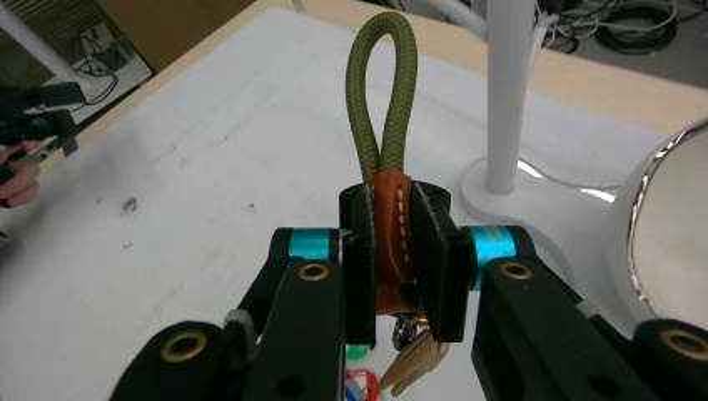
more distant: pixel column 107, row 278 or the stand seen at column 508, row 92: pixel column 107, row 278
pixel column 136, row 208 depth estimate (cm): 39.1
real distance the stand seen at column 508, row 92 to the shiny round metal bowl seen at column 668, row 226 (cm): 10.8
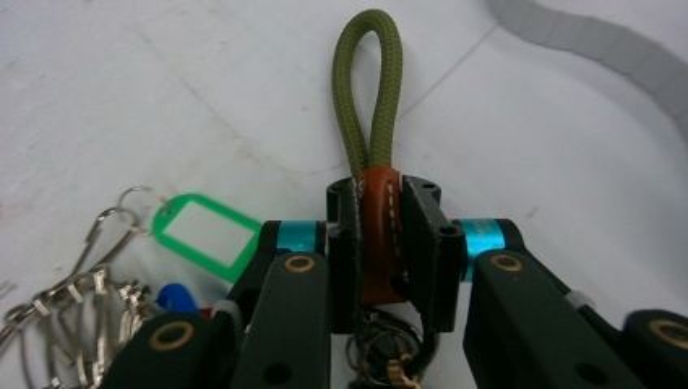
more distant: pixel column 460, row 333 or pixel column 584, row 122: pixel column 584, row 122
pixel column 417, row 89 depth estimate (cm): 13.2
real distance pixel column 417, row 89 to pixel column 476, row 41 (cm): 3.1
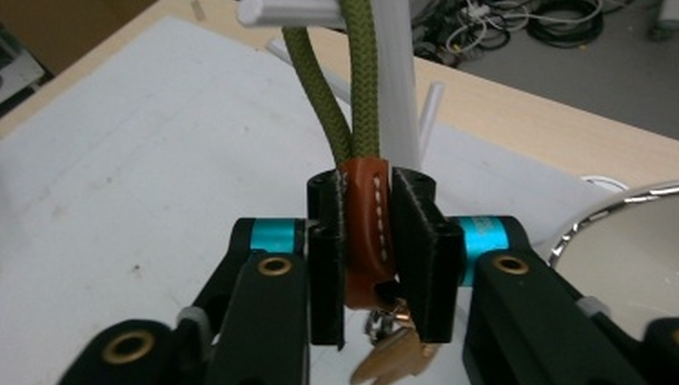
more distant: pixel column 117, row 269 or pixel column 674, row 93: pixel column 674, row 93
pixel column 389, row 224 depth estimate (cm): 9.9
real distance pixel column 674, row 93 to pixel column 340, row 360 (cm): 124.8
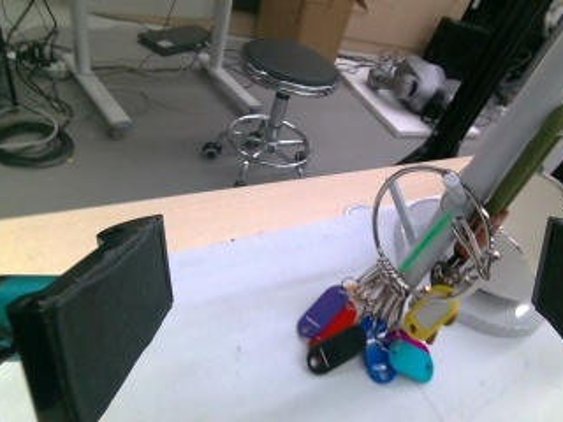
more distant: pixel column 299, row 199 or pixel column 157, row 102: pixel column 157, row 102
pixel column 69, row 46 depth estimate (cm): 173.8
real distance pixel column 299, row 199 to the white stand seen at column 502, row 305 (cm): 22.4
